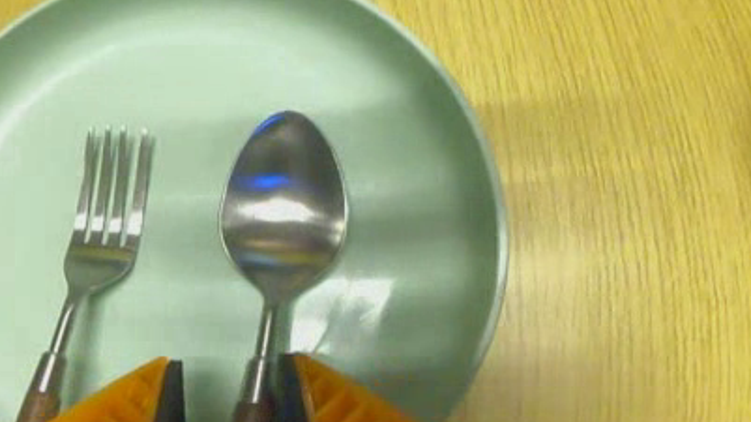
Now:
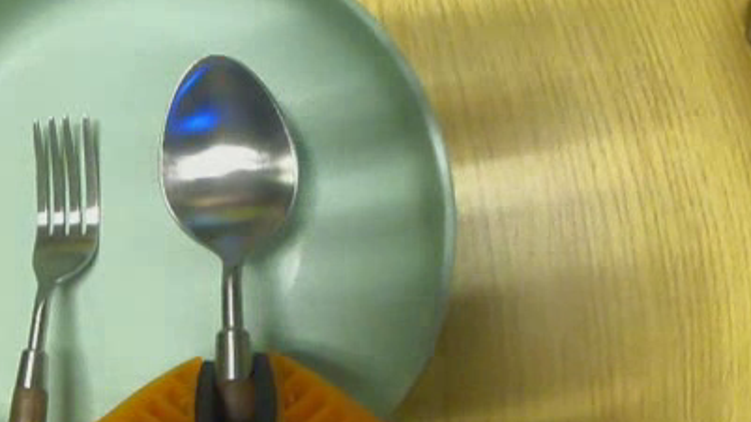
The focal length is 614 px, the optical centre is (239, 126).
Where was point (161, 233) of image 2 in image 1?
[203, 250]
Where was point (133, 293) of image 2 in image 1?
[162, 305]
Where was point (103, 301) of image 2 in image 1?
[130, 313]
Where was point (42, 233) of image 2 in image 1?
[78, 237]
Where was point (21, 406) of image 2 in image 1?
[31, 409]
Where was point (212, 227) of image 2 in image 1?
[259, 265]
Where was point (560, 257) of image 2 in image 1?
[581, 313]
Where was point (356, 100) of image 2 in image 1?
[411, 144]
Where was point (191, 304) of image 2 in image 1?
[220, 322]
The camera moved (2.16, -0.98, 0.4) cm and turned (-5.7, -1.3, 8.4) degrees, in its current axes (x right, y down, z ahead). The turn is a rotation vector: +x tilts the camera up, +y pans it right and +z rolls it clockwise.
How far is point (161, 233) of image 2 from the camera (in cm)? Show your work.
Same point in image 1: (203, 250)
Lens distortion: too large to triangulate
Depth ≈ 18.6 cm
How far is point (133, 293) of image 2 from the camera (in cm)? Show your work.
Same point in image 1: (162, 305)
Lens distortion: too large to triangulate
Depth ≈ 18.2 cm
